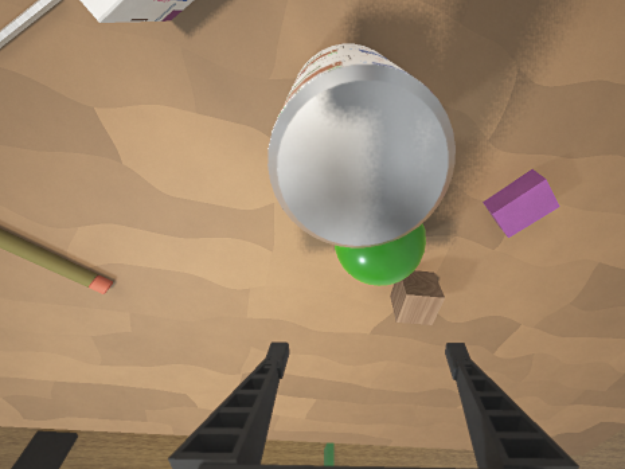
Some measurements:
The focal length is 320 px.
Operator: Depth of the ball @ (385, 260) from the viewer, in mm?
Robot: 201 millimetres
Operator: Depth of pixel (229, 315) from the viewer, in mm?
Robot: 326 millimetres
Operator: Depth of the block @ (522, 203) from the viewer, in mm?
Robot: 225 millimetres
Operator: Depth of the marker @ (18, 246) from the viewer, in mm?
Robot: 277 millimetres
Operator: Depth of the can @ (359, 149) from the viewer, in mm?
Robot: 120 millimetres
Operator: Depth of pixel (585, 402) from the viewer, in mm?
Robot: 407 millimetres
